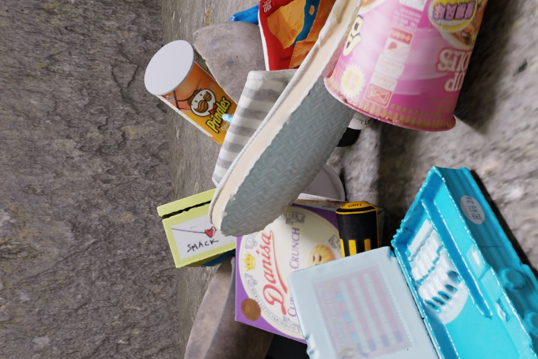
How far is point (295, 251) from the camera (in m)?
0.551
